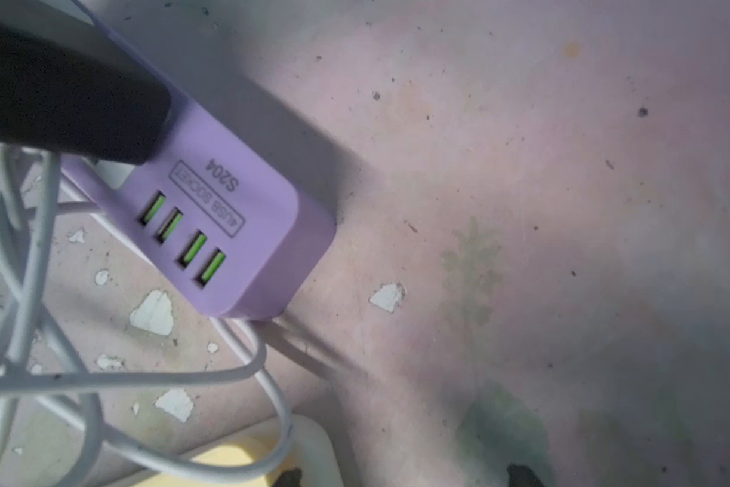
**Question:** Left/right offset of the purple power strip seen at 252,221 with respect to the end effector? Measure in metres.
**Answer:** 0.047 metres to the left or so.

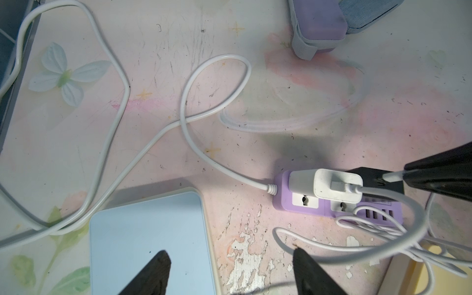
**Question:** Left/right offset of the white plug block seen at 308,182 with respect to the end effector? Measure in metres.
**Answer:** 0.075 metres to the right or so.

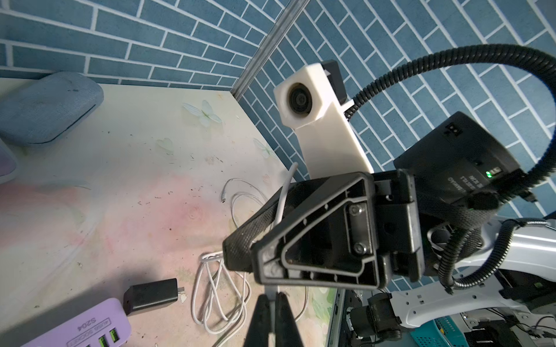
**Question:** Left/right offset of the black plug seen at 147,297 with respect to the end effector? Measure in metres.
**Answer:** 0.146 metres to the left or so.

